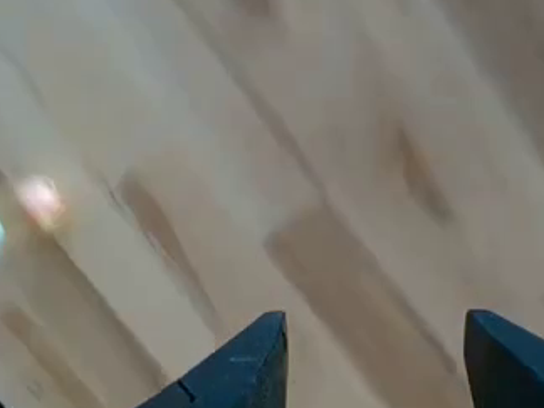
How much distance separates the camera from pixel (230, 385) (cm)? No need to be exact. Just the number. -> 7
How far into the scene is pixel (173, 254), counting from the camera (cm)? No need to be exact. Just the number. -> 28
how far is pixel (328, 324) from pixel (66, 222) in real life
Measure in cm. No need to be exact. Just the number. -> 14
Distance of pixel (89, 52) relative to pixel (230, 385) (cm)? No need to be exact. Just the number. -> 24
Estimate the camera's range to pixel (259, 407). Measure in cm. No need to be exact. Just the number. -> 7
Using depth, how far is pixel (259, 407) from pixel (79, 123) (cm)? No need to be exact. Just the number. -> 23
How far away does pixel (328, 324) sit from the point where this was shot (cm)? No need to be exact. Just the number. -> 28
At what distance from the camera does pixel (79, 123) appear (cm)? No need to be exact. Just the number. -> 28
